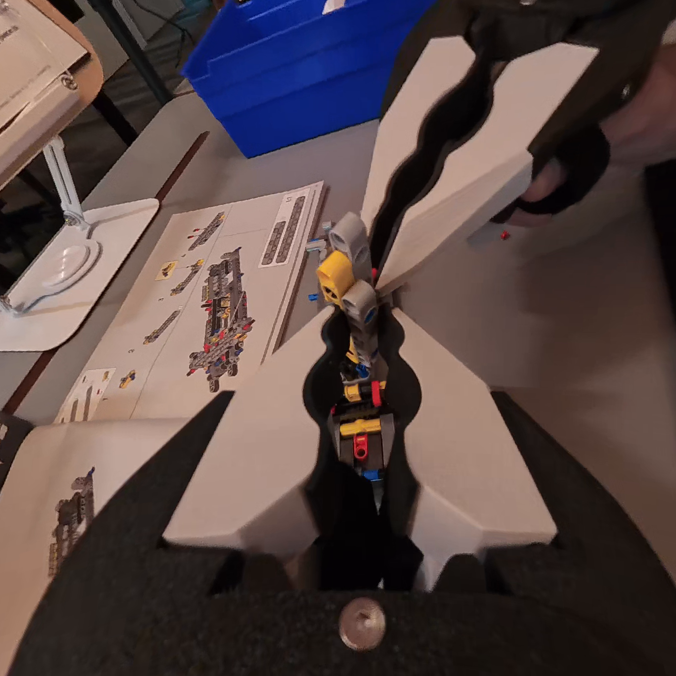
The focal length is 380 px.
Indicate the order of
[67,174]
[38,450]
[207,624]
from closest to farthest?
1. [207,624]
2. [38,450]
3. [67,174]

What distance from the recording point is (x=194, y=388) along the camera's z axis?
0.29 meters

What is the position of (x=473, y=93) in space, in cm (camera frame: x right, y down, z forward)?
(5.1, -9.0, 14.4)

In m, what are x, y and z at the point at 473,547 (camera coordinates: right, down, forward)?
(0.023, 0.035, 0.060)

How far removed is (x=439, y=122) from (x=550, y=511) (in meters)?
0.14

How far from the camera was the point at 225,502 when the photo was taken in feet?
0.23

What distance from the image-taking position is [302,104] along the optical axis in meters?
0.43

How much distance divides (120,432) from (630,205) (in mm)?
378

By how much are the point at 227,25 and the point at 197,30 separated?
459.5 centimetres

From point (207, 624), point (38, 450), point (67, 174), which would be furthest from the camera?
point (67, 174)

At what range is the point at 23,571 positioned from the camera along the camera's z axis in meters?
0.26

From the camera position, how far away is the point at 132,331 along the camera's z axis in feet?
1.20

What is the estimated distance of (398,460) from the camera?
76 millimetres

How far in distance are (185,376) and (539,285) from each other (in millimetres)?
262

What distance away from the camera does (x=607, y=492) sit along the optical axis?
6.6 cm

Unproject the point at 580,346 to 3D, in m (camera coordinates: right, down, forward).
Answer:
(0.138, 0.005, 0.205)

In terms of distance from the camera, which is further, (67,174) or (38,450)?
(67,174)

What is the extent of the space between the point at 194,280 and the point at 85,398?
0.440 ft

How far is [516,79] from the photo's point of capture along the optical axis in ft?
0.42

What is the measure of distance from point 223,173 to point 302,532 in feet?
1.64

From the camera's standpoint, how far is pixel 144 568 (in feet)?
0.20

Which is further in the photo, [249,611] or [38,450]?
[38,450]
